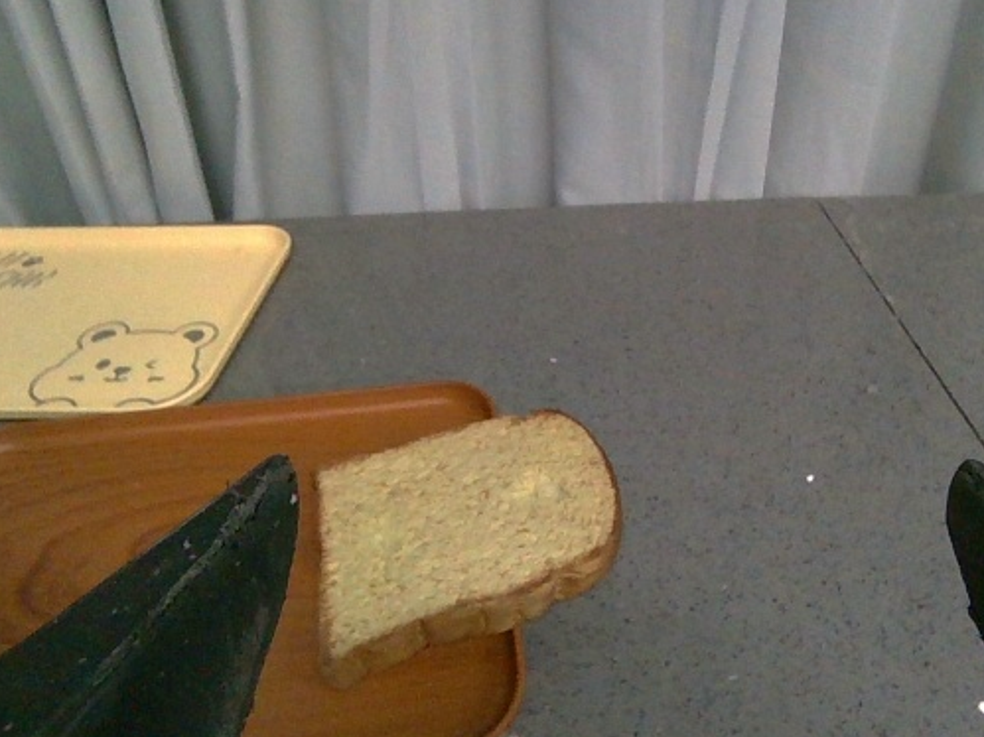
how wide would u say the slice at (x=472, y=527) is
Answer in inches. 5.5in or so.
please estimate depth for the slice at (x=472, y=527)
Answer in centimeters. Close to 36.1cm.
